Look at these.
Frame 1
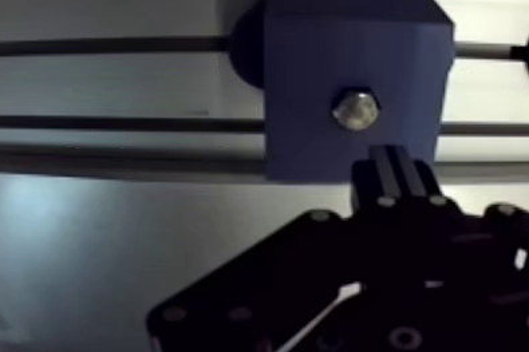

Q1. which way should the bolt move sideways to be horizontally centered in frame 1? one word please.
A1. left

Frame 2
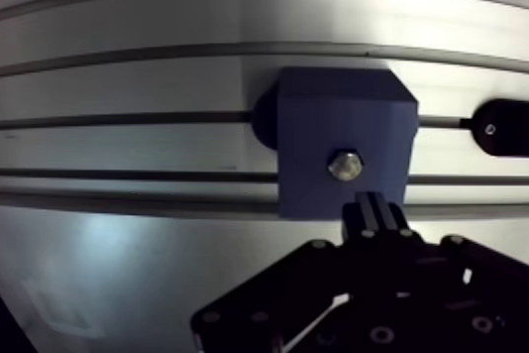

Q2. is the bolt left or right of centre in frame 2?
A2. right

